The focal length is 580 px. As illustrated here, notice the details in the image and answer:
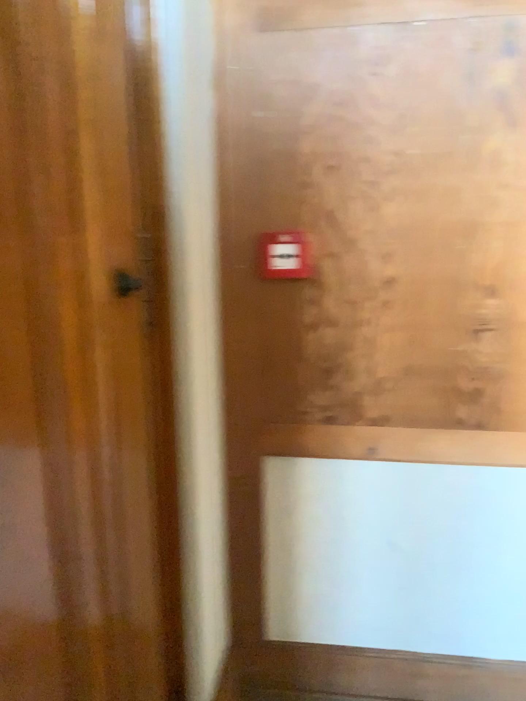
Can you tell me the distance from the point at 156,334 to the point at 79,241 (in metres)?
0.47

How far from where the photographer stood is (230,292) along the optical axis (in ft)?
5.65

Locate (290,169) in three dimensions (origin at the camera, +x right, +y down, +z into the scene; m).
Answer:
(0.08, -0.48, 1.63)

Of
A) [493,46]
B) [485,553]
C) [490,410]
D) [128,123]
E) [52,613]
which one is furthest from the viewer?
[485,553]

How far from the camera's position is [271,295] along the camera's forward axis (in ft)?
5.60

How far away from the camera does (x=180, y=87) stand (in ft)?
4.62

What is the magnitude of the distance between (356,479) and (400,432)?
0.69 ft

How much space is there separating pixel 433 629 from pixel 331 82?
1679 millimetres

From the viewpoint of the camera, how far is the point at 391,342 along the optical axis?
5.51 ft

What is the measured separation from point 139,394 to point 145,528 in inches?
12.7

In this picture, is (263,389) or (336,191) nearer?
(336,191)

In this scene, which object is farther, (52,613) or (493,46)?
(493,46)

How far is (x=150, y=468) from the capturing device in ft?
4.79

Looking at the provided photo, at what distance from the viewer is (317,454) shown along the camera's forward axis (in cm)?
179

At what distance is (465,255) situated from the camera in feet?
5.26

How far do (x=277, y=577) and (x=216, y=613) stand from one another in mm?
220

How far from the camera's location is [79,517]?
107 cm

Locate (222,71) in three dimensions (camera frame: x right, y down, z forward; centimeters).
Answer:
(-11, -75, 161)

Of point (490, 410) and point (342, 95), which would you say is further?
point (490, 410)

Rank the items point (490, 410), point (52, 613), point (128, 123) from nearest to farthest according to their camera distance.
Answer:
point (52, 613), point (128, 123), point (490, 410)

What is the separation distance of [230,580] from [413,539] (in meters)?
0.61

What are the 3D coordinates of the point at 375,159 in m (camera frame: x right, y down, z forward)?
(0.31, -0.50, 1.59)

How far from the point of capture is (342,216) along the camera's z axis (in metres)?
1.63
